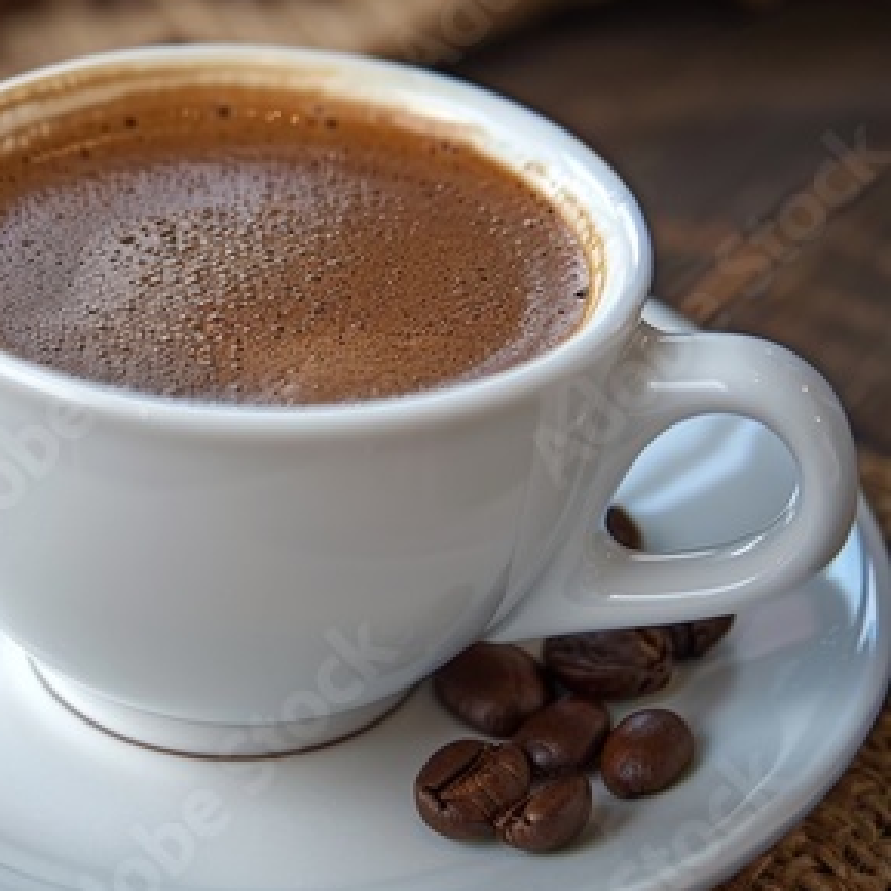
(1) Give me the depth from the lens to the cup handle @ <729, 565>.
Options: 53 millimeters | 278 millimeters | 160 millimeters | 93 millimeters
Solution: 278 millimeters
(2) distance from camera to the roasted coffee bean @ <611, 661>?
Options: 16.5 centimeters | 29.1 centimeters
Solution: 29.1 centimeters
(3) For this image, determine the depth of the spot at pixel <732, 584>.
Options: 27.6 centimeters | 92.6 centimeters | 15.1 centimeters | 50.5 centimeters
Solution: 27.6 centimeters
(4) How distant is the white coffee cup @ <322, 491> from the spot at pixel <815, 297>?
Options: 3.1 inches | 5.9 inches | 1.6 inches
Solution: 5.9 inches
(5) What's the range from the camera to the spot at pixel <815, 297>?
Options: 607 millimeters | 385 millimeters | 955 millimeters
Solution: 385 millimeters
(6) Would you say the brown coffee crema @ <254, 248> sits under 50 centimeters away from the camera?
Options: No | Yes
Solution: Yes
